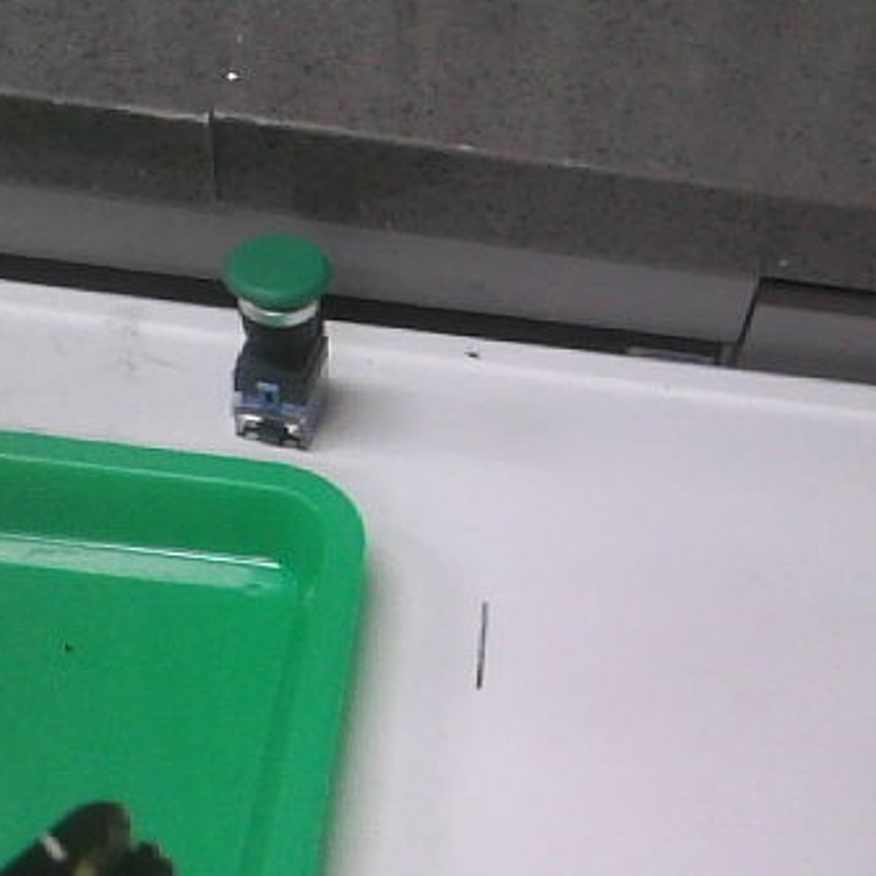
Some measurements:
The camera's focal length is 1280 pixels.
the green button at 277,272 physical width	3.8 cm
depth at the green button at 277,272	46.6 cm
